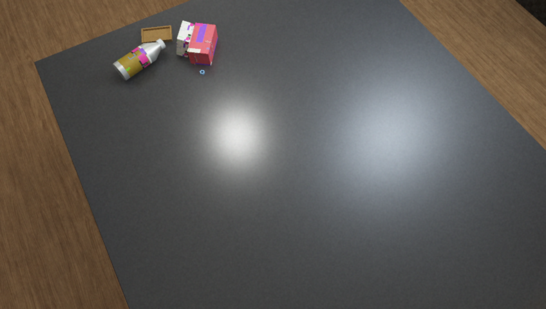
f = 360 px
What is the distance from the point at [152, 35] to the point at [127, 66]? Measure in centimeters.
17.4 cm
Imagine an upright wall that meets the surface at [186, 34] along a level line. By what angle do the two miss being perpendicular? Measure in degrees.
15°
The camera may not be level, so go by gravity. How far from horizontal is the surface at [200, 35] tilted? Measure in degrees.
0°
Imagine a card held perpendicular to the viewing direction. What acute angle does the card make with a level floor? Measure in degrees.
24°
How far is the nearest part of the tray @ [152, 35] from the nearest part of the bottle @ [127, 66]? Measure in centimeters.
2.1 cm
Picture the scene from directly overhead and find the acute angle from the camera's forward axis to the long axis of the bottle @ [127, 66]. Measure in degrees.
44°
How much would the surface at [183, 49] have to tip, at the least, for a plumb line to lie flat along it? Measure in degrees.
0°
